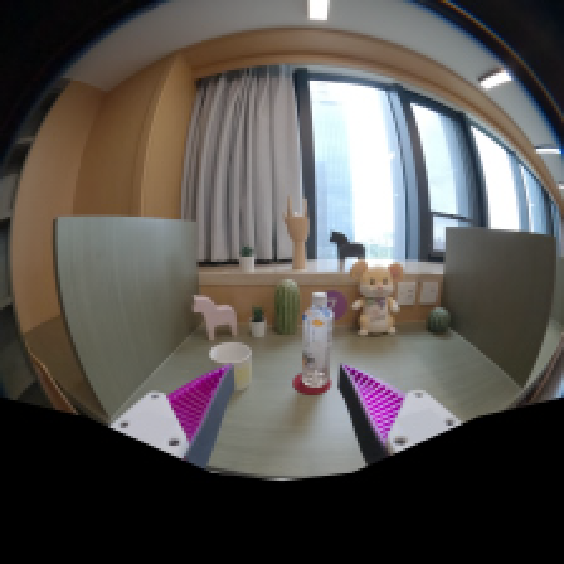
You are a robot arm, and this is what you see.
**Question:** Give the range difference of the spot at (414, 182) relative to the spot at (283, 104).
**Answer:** Approximately 20.0 cm.

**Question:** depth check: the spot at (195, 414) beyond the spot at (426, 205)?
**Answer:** No.

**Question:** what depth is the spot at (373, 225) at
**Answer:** Approximately 135.3 cm.

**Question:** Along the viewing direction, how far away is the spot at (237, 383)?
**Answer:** Approximately 43.6 cm.

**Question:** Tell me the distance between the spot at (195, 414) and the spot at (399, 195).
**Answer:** Approximately 163.8 cm.

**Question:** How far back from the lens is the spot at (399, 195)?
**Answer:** Approximately 130.8 cm.

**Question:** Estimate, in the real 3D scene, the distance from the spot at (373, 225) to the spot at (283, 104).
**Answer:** Approximately 97.2 cm.

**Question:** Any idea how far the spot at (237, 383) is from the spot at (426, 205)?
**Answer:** Approximately 147.0 cm.

